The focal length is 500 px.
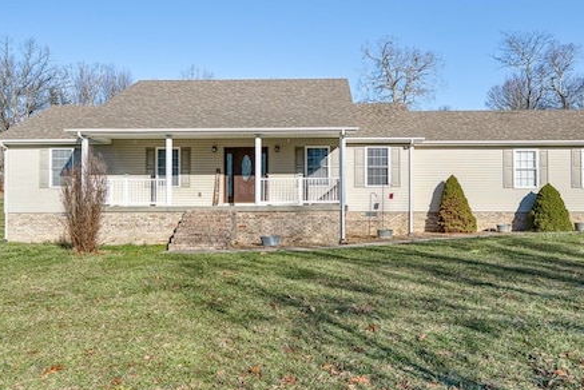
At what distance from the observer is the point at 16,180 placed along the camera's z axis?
52.9ft

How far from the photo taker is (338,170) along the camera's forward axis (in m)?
16.2

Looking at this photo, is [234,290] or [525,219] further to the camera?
[525,219]

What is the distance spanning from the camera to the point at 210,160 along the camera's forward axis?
16.6m

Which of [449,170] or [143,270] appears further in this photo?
[449,170]

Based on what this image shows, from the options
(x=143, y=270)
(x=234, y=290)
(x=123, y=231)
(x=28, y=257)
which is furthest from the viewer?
(x=123, y=231)

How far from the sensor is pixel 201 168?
16624 mm

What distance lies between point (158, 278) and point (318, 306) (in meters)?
3.44

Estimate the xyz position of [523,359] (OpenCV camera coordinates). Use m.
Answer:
(2.18, 1.55, 4.68)

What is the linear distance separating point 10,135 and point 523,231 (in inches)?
655

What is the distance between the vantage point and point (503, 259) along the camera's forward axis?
33.6 feet

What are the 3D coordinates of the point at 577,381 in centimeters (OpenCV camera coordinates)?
(241, 157, 417)

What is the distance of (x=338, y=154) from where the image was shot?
1637 cm

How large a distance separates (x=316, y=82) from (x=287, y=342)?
14.7m

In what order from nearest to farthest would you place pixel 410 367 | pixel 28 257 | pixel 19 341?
pixel 410 367 → pixel 19 341 → pixel 28 257

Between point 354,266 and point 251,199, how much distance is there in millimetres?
7117

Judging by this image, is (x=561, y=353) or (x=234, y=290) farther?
(x=234, y=290)

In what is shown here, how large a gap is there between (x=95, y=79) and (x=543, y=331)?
163 feet

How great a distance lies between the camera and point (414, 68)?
3834 centimetres

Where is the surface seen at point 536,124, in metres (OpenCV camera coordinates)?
(8.48, -2.43, 17.13)

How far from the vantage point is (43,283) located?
8588 mm

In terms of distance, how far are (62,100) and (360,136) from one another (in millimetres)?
36115

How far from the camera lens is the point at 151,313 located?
261 inches
